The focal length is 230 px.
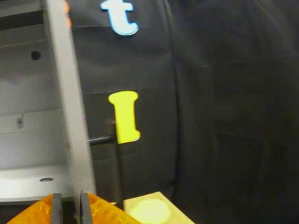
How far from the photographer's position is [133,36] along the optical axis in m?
1.12

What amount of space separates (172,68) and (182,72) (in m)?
0.06

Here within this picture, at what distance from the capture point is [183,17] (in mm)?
1144

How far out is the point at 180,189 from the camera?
1.30 meters

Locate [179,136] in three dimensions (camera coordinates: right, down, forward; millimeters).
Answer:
(179, 157, 1266)

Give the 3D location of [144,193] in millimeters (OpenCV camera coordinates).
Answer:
(4, 534, 1221)

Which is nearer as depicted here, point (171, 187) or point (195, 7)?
point (195, 7)

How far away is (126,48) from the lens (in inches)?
43.52

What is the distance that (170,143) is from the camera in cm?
124.3

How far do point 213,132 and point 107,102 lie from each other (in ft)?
1.87

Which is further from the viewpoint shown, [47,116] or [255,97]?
[255,97]

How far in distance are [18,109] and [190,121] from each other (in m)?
0.89

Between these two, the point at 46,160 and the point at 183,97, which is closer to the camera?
the point at 46,160

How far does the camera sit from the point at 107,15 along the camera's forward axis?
1.06 meters

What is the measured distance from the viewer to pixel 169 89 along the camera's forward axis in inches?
48.02

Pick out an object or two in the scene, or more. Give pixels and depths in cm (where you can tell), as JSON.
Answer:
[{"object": "coaster", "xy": [150, 214], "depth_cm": 72.9}, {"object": "open cabinet", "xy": [9, 116], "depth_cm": 64.5}, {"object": "cabinet door", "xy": [58, 68]}]

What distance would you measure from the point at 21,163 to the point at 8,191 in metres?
0.20

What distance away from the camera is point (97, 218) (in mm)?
101
